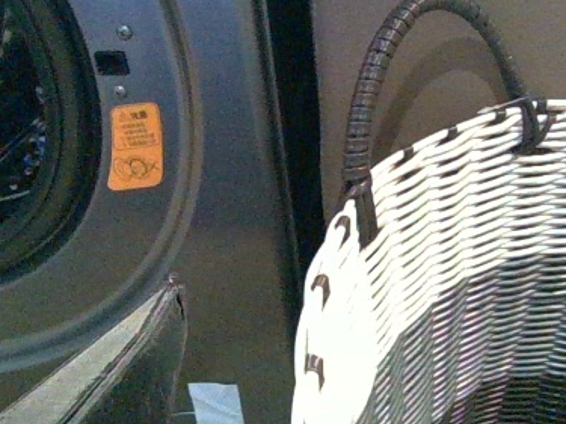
1. Report the distance the white woven basket at <562, 227> lies ahead of the fingertips along the gripper's heading. (in centimetres)
25.5
2. In this wrist-cam shot, is the white woven basket at <562, 227> on the left or the right side of the fingers?
right
